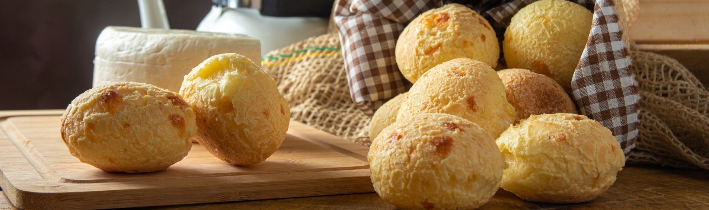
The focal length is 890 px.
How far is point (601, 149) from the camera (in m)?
0.41
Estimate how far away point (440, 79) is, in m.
0.43
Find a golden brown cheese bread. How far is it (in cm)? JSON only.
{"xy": [129, 127], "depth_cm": 41.5}
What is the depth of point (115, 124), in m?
0.41
